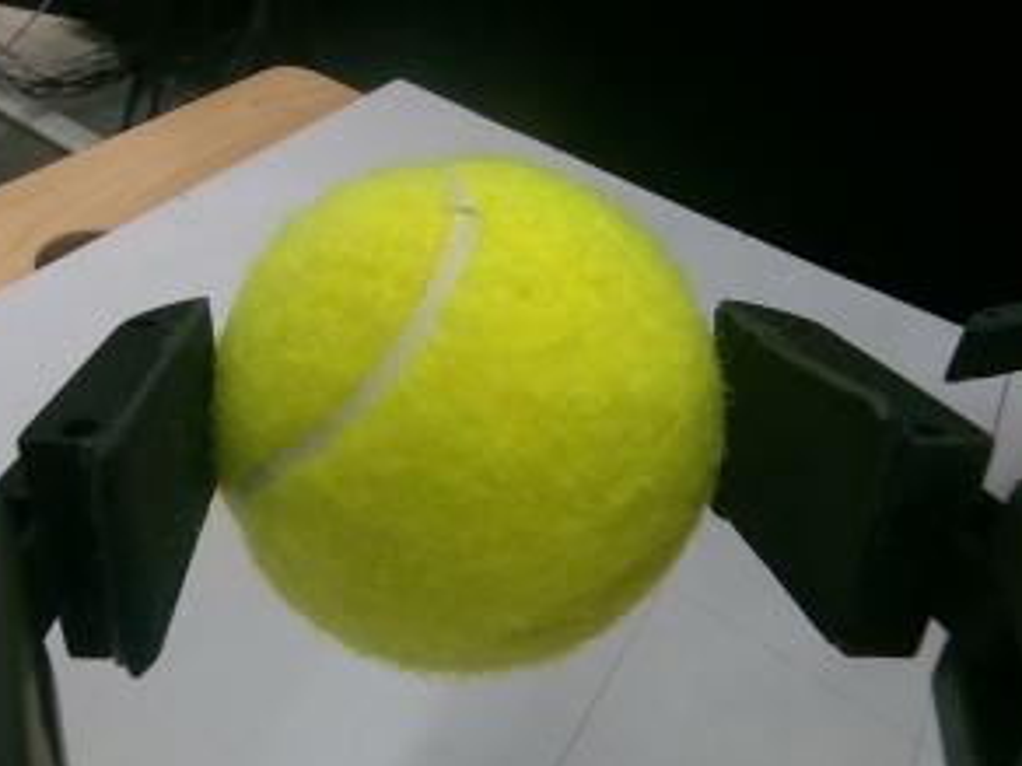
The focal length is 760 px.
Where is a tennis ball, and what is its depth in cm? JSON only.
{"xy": [467, 403], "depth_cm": 8.2}
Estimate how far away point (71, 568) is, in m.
0.08
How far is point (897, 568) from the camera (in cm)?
7.9
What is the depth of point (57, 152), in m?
1.61
